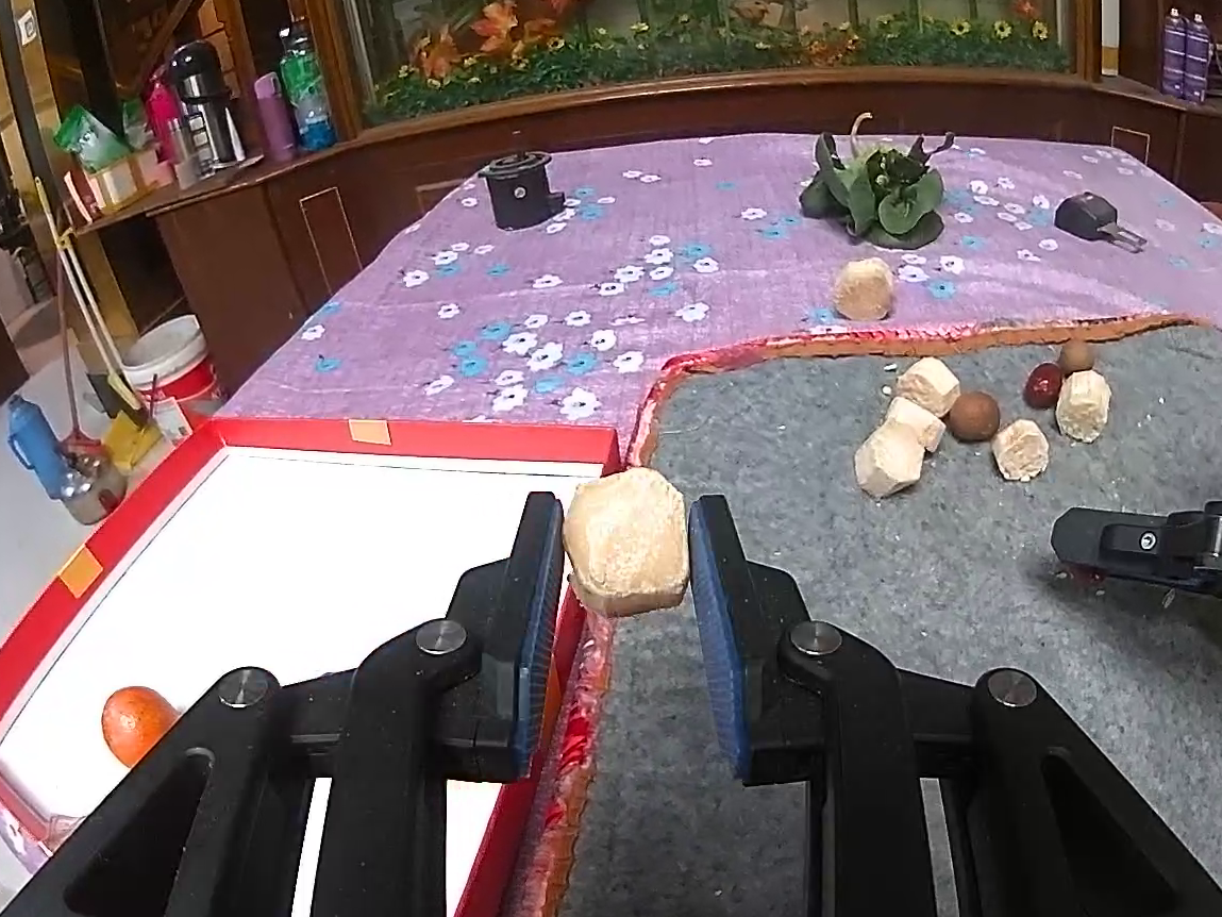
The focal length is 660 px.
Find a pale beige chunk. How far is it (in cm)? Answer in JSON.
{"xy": [628, 547], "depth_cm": 11.2}
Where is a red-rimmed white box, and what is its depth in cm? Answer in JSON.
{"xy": [285, 547], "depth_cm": 28.1}
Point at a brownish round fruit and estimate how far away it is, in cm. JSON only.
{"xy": [137, 715], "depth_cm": 15.8}
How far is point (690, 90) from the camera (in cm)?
131.2
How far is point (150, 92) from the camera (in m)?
1.544
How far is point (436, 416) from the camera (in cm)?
36.8
